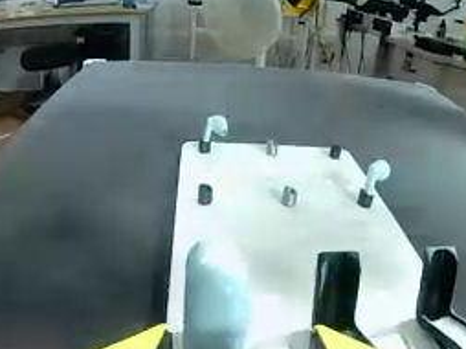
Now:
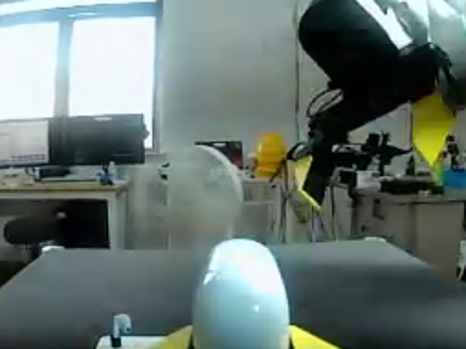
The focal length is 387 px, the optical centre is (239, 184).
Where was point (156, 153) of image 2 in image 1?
out of view
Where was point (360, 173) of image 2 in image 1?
[395, 24]
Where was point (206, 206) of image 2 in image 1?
[240, 32]
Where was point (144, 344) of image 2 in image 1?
[232, 152]
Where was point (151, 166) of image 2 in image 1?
out of view
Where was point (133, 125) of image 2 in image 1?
out of view
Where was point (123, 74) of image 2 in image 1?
out of view
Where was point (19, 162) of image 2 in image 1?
out of view
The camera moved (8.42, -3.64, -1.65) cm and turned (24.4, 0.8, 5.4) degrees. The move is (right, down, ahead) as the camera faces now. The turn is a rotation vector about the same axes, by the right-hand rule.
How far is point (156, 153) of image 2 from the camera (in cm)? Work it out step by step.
In image 1: out of view, so can't triangulate
Depth by eye ≈ 272.3 cm
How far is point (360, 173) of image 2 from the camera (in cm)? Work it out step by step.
In image 1: (395, 24)
Lens distortion: too large to triangulate
Depth by eye ≈ 190.5 cm
